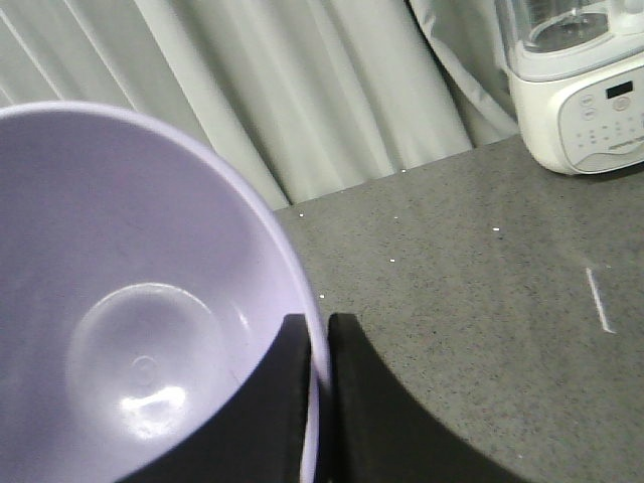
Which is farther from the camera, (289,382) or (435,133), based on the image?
(435,133)

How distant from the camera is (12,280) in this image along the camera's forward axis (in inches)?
6.45

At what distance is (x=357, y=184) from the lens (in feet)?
3.243

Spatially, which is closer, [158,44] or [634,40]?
[634,40]

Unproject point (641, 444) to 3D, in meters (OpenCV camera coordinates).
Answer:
(0.263, 0.181, 0.412)

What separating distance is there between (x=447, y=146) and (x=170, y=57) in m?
0.519

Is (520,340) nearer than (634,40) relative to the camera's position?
Yes

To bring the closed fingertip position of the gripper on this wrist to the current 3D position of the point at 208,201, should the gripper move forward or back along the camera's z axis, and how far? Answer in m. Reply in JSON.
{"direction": "forward", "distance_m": 0.028}

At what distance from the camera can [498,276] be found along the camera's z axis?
0.630m

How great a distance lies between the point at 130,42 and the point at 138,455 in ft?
2.837

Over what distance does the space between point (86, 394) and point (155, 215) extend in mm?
68

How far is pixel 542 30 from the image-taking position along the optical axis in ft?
2.317

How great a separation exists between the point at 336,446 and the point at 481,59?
86.5 centimetres

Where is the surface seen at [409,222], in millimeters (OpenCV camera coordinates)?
(140, -4, 804)

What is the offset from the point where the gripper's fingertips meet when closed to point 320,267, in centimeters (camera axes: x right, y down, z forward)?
(-0.4, 3.9, 69.1)

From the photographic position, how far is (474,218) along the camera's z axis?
739mm

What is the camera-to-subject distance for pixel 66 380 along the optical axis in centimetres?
17.3

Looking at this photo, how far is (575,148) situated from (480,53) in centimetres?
27.8

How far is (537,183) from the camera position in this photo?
2.438 feet

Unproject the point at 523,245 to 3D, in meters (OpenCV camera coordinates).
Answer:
(0.263, 0.026, 0.654)

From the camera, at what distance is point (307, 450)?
100 mm

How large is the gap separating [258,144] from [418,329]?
52.5cm

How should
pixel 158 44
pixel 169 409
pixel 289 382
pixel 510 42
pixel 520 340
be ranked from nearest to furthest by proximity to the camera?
pixel 289 382 < pixel 169 409 < pixel 520 340 < pixel 510 42 < pixel 158 44

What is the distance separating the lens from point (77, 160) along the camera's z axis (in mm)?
144

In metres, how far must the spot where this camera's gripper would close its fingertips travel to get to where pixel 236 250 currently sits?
0.052

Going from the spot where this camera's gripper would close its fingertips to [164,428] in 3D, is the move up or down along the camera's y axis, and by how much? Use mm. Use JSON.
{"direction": "down", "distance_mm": 38}

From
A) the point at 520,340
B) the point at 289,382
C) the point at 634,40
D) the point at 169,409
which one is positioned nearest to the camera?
the point at 289,382
